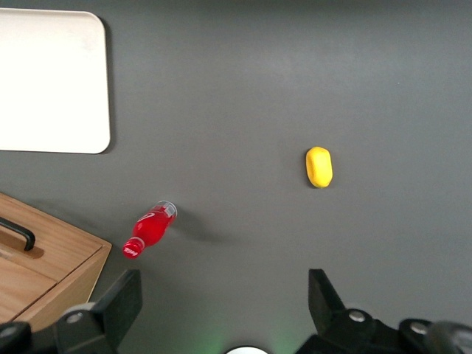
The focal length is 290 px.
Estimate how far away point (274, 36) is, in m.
0.54
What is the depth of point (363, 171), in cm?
59.0
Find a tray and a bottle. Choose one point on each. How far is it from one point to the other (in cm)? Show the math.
Tray: at (51, 81), depth ≈ 55.8 cm
Bottle: at (151, 228), depth ≈ 48.9 cm
Gap across the image ≈ 35.6 cm
Depth gap = 55.8 - 48.9 = 6.9 cm
Straight-line distance = √(gap across the image² + depth gap²) = √(35.6² + 6.9²) = 36.3 cm
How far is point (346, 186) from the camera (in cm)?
59.7
